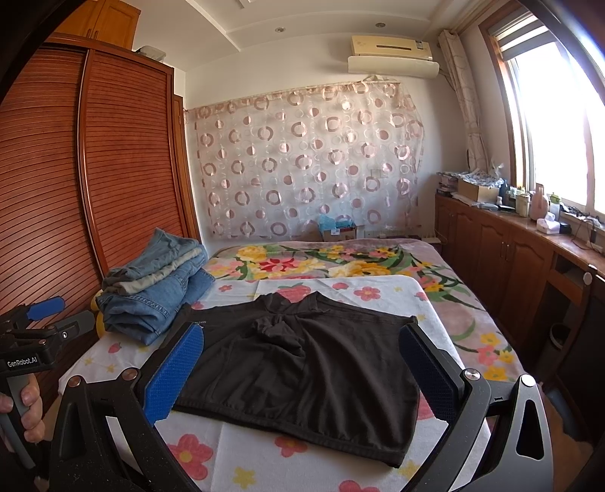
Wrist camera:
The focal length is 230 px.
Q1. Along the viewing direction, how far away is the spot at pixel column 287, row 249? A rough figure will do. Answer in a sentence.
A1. By my estimate, the spot at pixel column 287, row 249 is 5 ft from the camera.

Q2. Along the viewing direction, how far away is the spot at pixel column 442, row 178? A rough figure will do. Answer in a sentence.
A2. By my estimate, the spot at pixel column 442, row 178 is 6 ft from the camera.

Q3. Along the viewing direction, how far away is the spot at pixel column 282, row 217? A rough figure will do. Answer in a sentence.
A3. By my estimate, the spot at pixel column 282, row 217 is 7 ft from the camera.

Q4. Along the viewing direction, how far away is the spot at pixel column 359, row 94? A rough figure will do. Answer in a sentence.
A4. By my estimate, the spot at pixel column 359, row 94 is 5 ft from the camera.

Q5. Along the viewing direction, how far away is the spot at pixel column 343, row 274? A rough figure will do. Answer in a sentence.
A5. By my estimate, the spot at pixel column 343, row 274 is 3 ft from the camera.

